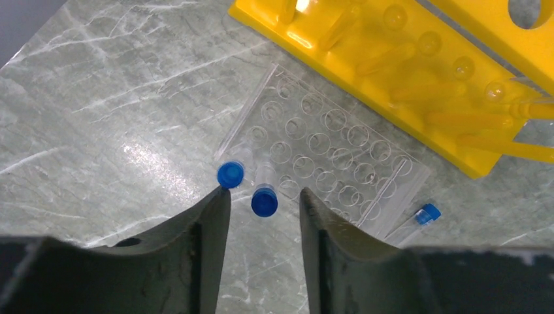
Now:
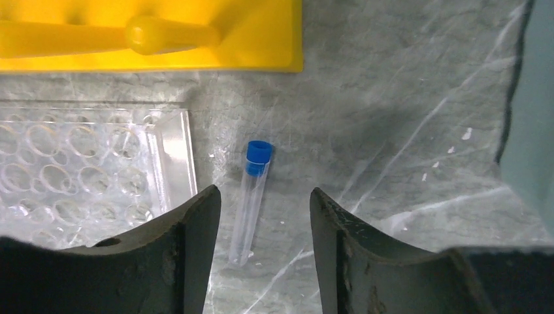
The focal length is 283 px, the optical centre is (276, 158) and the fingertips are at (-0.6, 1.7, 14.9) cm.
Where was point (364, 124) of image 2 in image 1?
[483, 225]
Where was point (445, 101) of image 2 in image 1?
[525, 234]
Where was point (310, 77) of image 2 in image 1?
[475, 185]
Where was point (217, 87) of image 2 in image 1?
[428, 161]
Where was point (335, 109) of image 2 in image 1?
[475, 208]
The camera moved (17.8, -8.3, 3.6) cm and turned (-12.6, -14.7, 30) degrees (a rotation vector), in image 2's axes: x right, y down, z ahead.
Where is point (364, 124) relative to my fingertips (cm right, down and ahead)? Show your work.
In image 1: (483, 225)
Lens distortion: small
Corrected for the turn = (483, 225) rotated by (12.6, 14.7, -30) degrees = (617, 6)
Disparity in x = 617 - 364 = 253 px
Pixels from centre = 617 - 276 = 341 px
Depth = (focal length * move right - pixels from centre * move ahead) / disparity = (283 * 17.8 - 341 * 3.6) / 253 = (5037.4 - 1227.6) / 253 = 3809.8 / 253 = 15.1 cm
Right of the camera = (x - centre x) * depth / focal length = (364 - 276) * 15.1 / 283 = 4.7 cm
Down from the camera = (y - centre y) * depth / focal length = (124 - 158) * 15.1 / 283 = -1.8 cm
Offset = (right, down, depth) - fingertips = (4.7, -1.8, 15.1) - (-0.6, 1.7, 14.9) = (5.3, -3.5, 0.2) cm
Between the fingers? no
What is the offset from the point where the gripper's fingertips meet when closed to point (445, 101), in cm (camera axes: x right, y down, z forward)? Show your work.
In image 1: (525, 234)
Lens distortion: small
Corrected for the turn = (525, 234) rotated by (12.6, 14.7, -30) degrees = (691, -19)
Disparity in x = 691 - 445 = 246 px
Pixels from centre = 691 - 276 = 415 px
Depth = (focal length * move right - pixels from centre * move ahead) / disparity = (283 * 17.8 - 415 * 3.6) / 246 = (5037.4 - 1494) / 246 = 3543.4 / 246 = 14.4 cm
Right of the camera = (x - centre x) * depth / focal length = (445 - 276) * 14.4 / 283 = 8.6 cm
Down from the camera = (y - centre y) * depth / focal length = (101 - 158) * 14.4 / 283 = -2.9 cm
Offset = (right, down, depth) - fingertips = (8.6, -2.9, 14.4) - (-0.6, 1.7, 14.9) = (9.2, -4.6, -0.5) cm
Between the fingers? no
